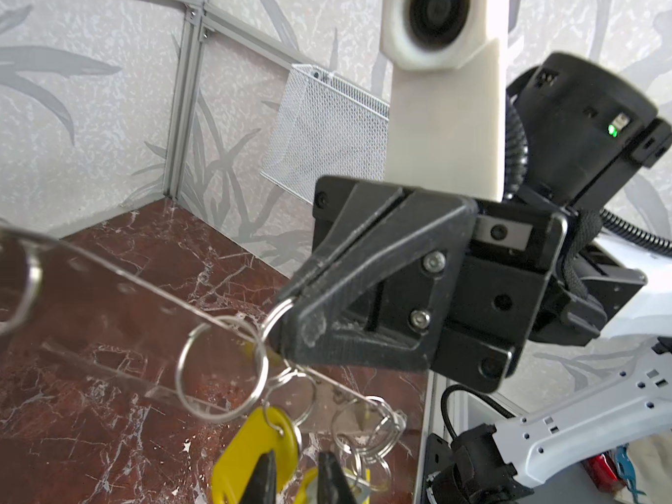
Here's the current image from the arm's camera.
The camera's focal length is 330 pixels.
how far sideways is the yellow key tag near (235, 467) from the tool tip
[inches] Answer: left: 0.8
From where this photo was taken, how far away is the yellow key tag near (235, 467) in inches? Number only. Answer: 4.6
